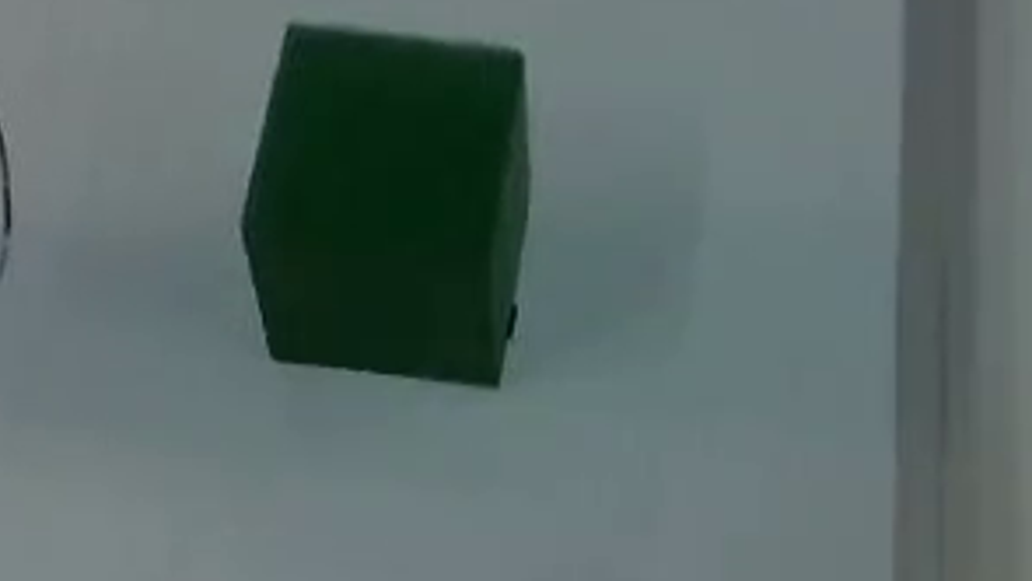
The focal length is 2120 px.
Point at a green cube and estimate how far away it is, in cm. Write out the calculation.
Pixel: (390, 194)
Edges: (367, 368), (406, 41)
Apparent size = √((406 - 367)² + (368 - 41)²) = 329 px
Physical size ≈ 6.8 cm
Depth = focal length × physical size / apparent size = 2120 × 6.8 / 329 = 43.8 cm
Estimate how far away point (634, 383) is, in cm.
44.6
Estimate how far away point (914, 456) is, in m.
0.436
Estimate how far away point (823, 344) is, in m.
0.448
